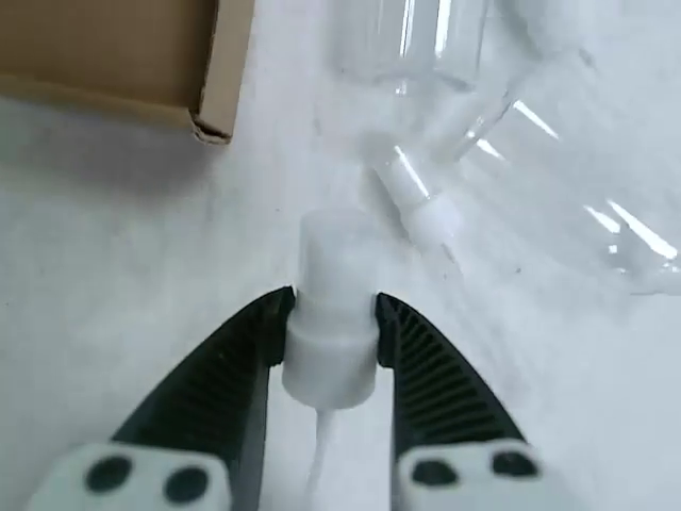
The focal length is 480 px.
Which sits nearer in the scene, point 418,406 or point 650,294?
point 418,406

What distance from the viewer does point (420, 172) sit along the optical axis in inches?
8.13

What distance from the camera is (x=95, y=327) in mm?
217

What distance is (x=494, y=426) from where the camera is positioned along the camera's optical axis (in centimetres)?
8.9

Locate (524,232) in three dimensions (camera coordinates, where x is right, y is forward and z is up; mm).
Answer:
(79, 217, 10)

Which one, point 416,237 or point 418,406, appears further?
point 416,237

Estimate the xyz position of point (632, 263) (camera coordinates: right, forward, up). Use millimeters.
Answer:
(128, 218, -3)

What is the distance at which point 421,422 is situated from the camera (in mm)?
92

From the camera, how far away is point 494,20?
0.672 feet

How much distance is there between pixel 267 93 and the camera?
208 millimetres

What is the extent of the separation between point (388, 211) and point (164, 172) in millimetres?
100

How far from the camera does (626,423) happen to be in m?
0.226

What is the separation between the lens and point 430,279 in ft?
0.717

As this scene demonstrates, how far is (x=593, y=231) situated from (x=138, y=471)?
0.206m

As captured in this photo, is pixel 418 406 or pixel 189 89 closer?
pixel 418 406

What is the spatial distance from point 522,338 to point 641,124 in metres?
0.108

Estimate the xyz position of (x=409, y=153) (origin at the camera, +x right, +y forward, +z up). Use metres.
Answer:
(0.026, 0.211, 0.045)

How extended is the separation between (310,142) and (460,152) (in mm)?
66

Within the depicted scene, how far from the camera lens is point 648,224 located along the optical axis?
215 millimetres

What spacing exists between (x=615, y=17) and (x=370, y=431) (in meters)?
0.213

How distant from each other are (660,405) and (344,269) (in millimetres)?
192
